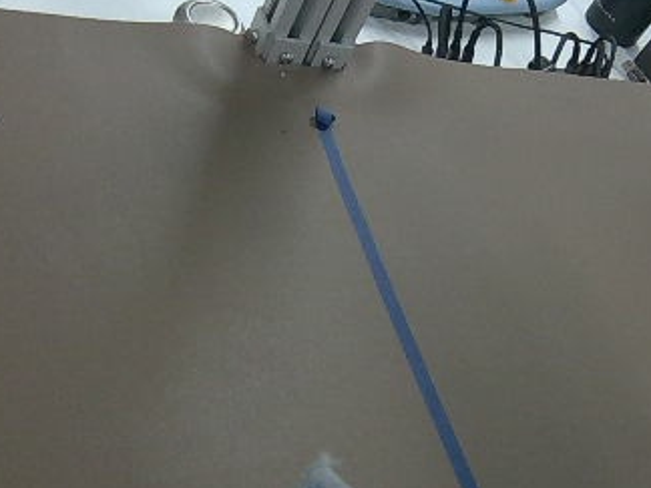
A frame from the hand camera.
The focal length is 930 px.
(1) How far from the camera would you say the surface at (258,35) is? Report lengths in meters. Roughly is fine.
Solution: Around 0.63 meters.
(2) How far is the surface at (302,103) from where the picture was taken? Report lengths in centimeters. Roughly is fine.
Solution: Maybe 63 centimeters.
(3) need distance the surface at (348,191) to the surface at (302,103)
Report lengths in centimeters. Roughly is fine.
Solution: About 8 centimeters apart.
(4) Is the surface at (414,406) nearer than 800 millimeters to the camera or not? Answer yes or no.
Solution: Yes
